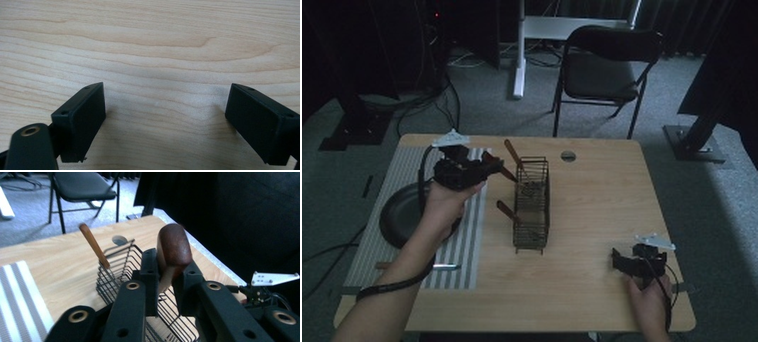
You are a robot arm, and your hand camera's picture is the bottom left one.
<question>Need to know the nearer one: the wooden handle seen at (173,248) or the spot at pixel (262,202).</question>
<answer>wooden handle seen at (173,248)</answer>
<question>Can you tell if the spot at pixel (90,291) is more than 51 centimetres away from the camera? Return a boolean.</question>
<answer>False</answer>
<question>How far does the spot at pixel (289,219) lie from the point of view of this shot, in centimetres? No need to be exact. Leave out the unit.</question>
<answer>96</answer>
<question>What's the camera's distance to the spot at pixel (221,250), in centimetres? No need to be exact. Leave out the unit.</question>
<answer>134</answer>
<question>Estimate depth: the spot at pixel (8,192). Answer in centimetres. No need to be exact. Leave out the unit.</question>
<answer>143</answer>
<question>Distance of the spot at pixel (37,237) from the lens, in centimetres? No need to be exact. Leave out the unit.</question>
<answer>117</answer>
